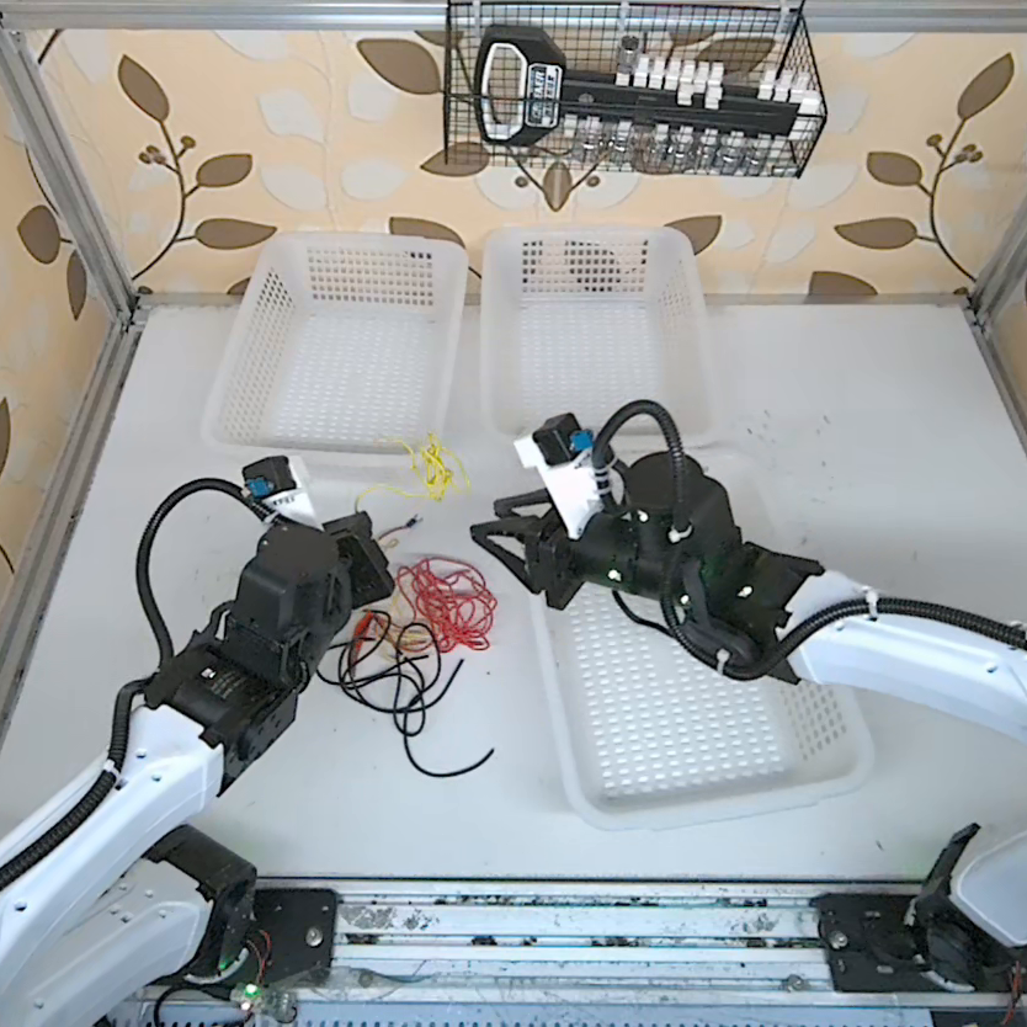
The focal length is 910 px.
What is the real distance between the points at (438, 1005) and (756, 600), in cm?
42.5
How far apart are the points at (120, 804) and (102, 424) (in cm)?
70.1
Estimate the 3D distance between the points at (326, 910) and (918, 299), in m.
1.03
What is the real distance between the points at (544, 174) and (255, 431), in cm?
46.7
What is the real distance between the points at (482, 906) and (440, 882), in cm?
4.1
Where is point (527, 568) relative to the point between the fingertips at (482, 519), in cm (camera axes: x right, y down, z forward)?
3.7, 3.0, -6.8
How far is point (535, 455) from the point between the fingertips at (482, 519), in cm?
11.5
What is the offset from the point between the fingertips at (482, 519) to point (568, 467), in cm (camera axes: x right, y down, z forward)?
6.7, -5.3, -9.6
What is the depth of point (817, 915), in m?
0.77
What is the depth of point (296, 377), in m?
1.14
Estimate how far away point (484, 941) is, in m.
0.76
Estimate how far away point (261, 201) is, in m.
1.14
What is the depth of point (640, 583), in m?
0.68
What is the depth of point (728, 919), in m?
0.77
